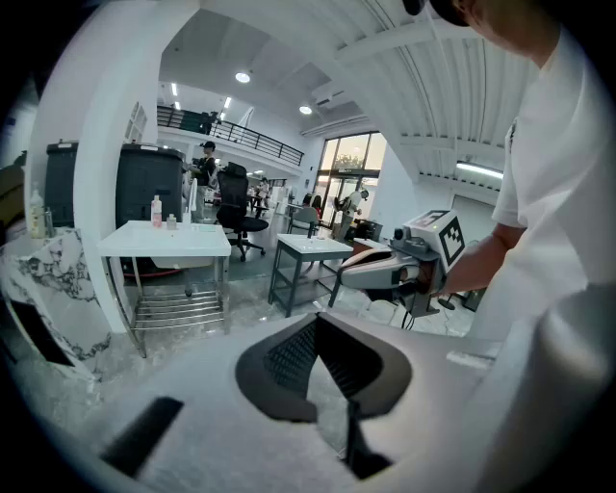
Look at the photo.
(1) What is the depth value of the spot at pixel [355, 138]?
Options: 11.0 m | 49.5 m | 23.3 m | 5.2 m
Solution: 5.2 m
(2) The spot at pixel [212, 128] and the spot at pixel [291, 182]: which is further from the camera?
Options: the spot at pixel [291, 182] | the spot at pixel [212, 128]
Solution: the spot at pixel [291, 182]
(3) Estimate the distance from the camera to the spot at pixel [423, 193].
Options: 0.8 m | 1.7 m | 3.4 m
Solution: 3.4 m
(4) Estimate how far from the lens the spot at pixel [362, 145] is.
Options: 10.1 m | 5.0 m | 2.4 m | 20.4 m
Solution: 5.0 m
